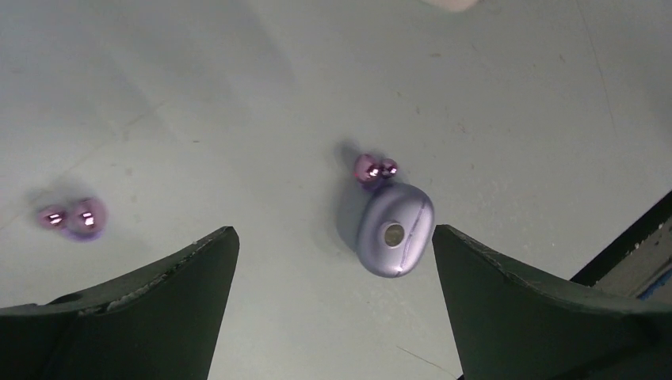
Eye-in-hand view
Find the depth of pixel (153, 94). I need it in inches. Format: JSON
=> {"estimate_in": 7.1}
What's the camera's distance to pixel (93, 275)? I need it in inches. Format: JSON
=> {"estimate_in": 7.5}
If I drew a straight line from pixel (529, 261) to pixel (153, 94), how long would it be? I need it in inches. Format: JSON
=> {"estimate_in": 12.1}
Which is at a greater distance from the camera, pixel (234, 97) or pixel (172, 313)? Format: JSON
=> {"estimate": "pixel (234, 97)"}
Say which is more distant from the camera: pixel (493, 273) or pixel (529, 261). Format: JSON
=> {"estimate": "pixel (529, 261)"}
